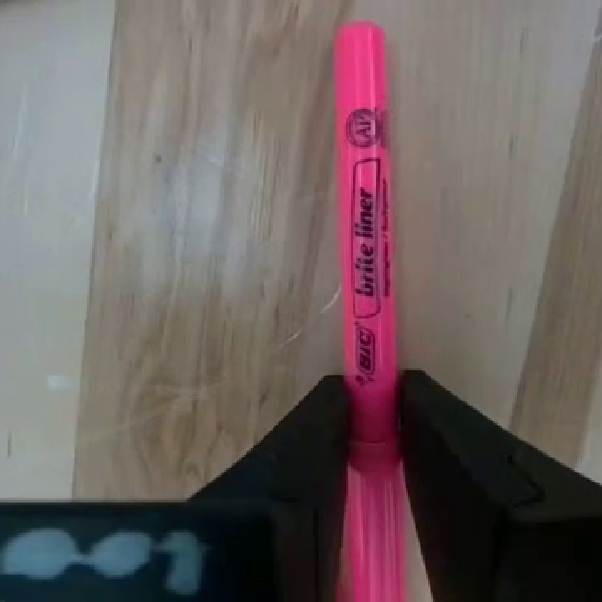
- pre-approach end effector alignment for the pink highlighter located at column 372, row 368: left: 0.1 inches, up: 0.5 inches
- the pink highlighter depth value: 3.8 inches
